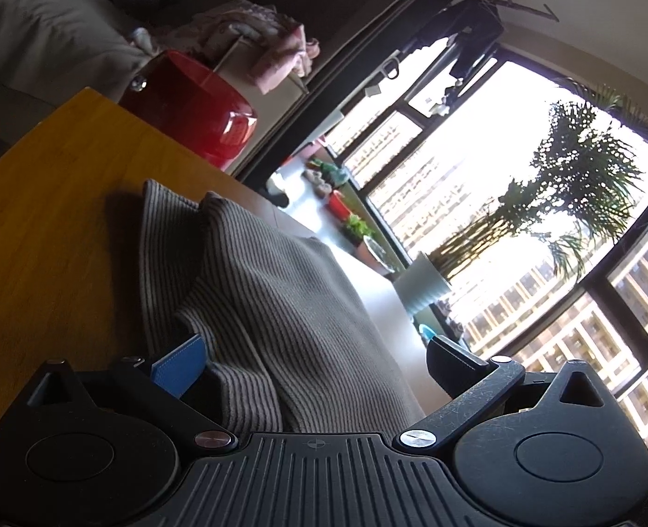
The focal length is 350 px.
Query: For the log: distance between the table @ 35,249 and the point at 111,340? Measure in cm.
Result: 6 centimeters
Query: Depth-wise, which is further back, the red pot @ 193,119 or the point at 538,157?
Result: the point at 538,157
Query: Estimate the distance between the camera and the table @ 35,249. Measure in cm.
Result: 13 centimeters
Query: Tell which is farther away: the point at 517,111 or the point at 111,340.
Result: the point at 517,111
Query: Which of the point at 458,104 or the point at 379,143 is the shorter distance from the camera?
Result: the point at 458,104
